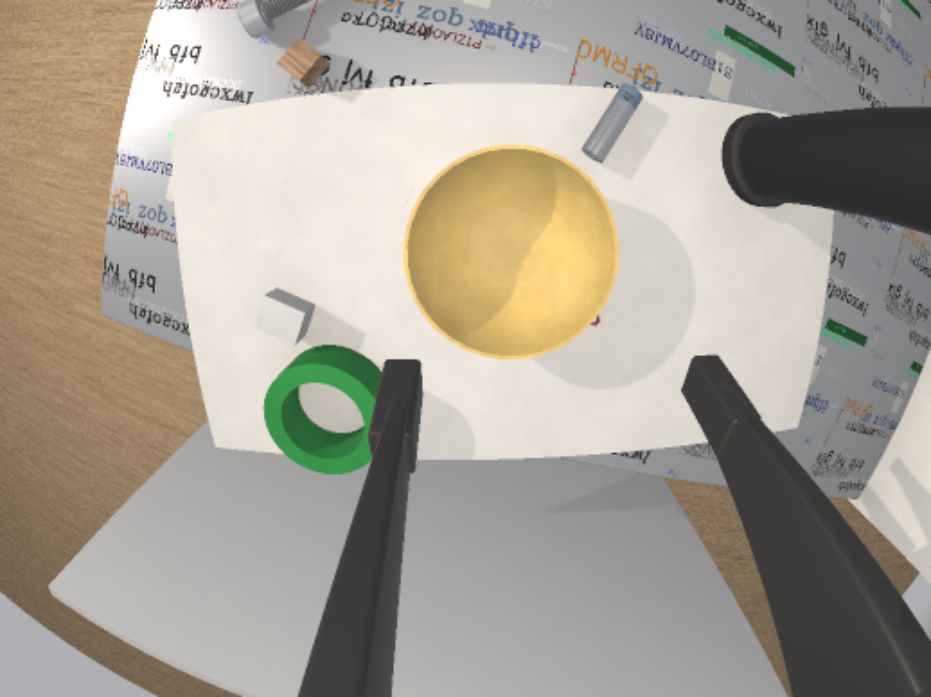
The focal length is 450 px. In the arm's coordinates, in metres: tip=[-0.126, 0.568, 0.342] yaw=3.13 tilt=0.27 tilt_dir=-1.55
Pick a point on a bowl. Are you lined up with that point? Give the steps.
Bowl: pixel (511, 252)
Going straight down, the gripper lands at: (498, 256)
Offset right in the picture ≈ 0.011 m
Offset up in the picture ≈ 0.003 m
Picture right, in the arm's axes = (cos(yaw), sin(yaw)) = (cos(3.13), sin(3.13)) = (-1.000, 0.012)
Picture up, in the arm's axes = (-sin(yaw), cos(yaw)) = (-0.012, -1.000)
Move = offset right × picture right + offset up × picture up = 0.011 × (-1.000, 0.012) + 0.003 × (-0.012, -1.000) = (-0.011, -0.003) m
New position = tip + move = (-0.126, 0.568) + (-0.011, -0.003) = (-0.137, 0.565) m
Length of the move = √((-0.011)² + (-0.003)²) = 0.011 m
Lined up (within 0.02 m)? 0.011 < 0.02, so yes
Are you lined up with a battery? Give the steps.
Battery: pixel (611, 123)
Going straight down, the gripper lands at: (498, 256)
Offset right in the picture ≈ 0.091 m
Offset up in the picture ≈ 0.114 m
Picture right, in the arm's axes = (cos(yaw), sin(yaw)) = (cos(3.13), sin(3.13)) = (-1.000, 0.012)
Picture up, in the arm's axes = (-sin(yaw), cos(yaw)) = (-0.012, -1.000)
Move = offset right × picture right + offset up × picture up = 0.091 × (-1.000, 0.012) + 0.114 × (-0.012, -1.000) = (-0.092, -0.113) m
New position = tip + move = (-0.126, 0.568) + (-0.092, -0.113) = (-0.218, 0.455) m
Length of the move = √((-0.092)² + (-0.113)²) = 0.146 m
Lined up (within 0.02 m)? 0.146 ≥ 0.02, so no
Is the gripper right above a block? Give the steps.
Block: pixel (284, 317)
Going straight down, the gripper lands at: (498, 256)
Offset right in the picture ≈ -0.180 m
Offset up in the picture ≈ -0.048 m
Picture right, in the arm's axes = (cos(yaw), sin(yaw)) = (cos(3.13), sin(3.13)) = (-1.000, 0.012)
Picture up, in the arm's axes = (-sin(yaw), cos(yaw)) = (-0.012, -1.000)
Move = offset right × picture right + offset up × picture up = -0.180 × (-1.000, 0.012) + (-0.048) × (-0.012, -1.000) = (0.181, 0.046) m
New position = tip + move = (-0.126, 0.568) + (0.181, 0.046) = (0.055, 0.614) m
Length of the move = √(0.181² + 0.046²) = 0.187 m
Lined up (within 0.02 m)? 0.187 ≥ 0.02, so no
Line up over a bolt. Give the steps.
Bolt: pixel (263, 13)
Going straight down, the gripper lands at: (498, 256)
Offset right in the picture ≈ -0.200 m
Offset up in the picture ≈ 0.218 m
Picture right, in the arm's axes = (cos(yaw), sin(yaw)) = (cos(3.13), sin(3.13)) = (-1.000, 0.012)
Picture up, in the arm's axes = (-sin(yaw), cos(yaw)) = (-0.012, -1.000)
Move = offset right × picture right + offset up × picture up = -0.200 × (-1.000, 0.012) + 0.218 × (-0.012, -1.000) = (0.197, -0.220) m
New position = tip + move = (-0.126, 0.568) + (0.197, -0.220) = (0.071, 0.348) m
Length of the move = √(0.197² + (-0.220)²) = 0.295 m
Lined up to begin with (within 0.02 m)? 0.295 ≥ 0.02, so no
